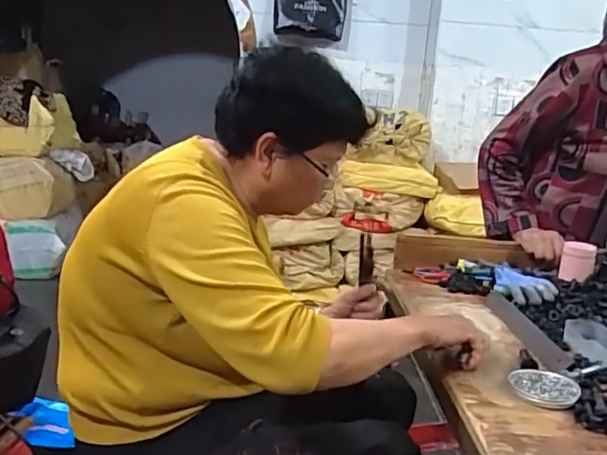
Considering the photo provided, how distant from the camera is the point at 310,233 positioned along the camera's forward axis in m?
2.339

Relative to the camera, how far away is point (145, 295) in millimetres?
748

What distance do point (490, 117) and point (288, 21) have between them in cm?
106.5

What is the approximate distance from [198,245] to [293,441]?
1.012ft

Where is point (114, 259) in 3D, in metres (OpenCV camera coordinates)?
(-0.262, 0.045, 0.757)

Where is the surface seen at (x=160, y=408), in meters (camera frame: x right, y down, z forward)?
(-0.197, 0.250, 0.755)

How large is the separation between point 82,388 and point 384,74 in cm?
221.1

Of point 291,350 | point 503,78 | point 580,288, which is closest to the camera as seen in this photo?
point 291,350

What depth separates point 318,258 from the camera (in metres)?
2.361

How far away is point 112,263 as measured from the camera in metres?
0.757

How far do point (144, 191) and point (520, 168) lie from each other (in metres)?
0.911

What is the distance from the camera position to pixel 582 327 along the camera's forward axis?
2.954ft

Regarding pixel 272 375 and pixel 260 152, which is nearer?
pixel 272 375

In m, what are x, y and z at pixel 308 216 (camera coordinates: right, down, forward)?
(0.020, -0.048, 2.343)

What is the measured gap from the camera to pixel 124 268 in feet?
2.464

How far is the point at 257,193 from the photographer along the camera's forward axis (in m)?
0.818

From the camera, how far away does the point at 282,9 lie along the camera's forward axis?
8.505 ft

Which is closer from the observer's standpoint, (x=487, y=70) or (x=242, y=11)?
(x=487, y=70)

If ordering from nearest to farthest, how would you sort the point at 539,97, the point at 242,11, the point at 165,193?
1. the point at 165,193
2. the point at 539,97
3. the point at 242,11

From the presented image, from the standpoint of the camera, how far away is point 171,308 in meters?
0.745

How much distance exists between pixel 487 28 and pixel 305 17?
826 millimetres

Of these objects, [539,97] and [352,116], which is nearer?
[352,116]

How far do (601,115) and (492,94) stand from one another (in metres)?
1.335
